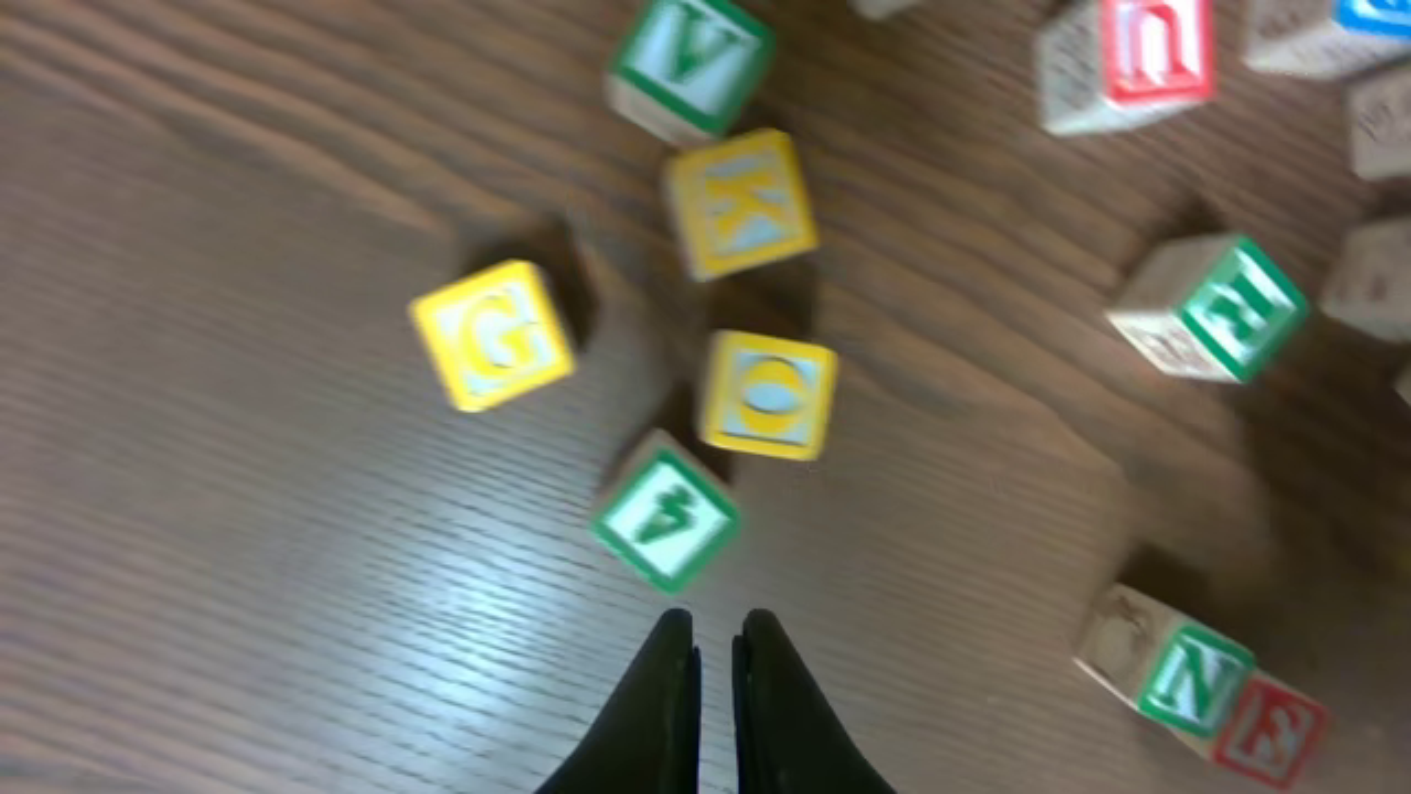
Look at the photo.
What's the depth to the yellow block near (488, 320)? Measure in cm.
approx. 17.5 cm
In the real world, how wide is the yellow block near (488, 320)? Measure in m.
approx. 0.032 m
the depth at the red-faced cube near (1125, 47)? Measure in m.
approx. 0.185 m
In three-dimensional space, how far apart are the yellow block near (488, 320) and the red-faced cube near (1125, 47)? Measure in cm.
approx. 17.8 cm
